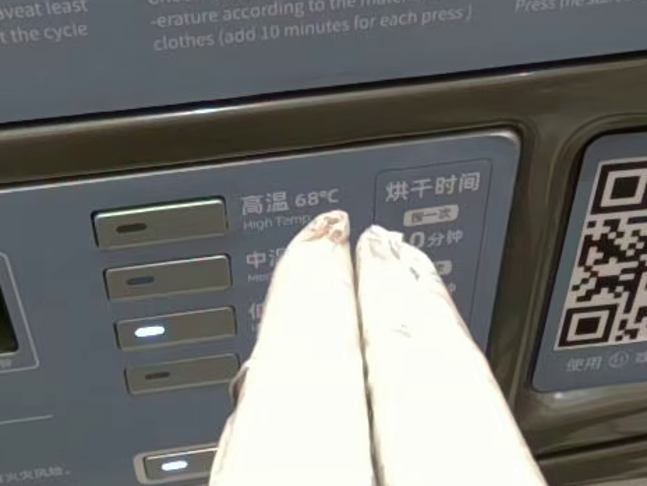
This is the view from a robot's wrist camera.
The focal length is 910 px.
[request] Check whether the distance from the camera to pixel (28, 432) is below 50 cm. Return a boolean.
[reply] True
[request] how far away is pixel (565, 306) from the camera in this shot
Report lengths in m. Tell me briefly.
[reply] Pixel (565, 306) appears at a camera distance of 0.28 m.
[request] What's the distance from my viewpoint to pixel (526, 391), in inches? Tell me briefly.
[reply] Pixel (526, 391) lies at roughly 12 in from the camera.
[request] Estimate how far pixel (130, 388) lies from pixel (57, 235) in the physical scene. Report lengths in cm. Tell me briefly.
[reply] A straight line from pixel (57, 235) to pixel (130, 388) would be 6 cm long.
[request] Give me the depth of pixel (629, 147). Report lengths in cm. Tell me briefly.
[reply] The distance between the lens and pixel (629, 147) is 25 cm.
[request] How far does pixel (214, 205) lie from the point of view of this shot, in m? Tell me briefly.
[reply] The distance from the camera to pixel (214, 205) is 0.23 m.
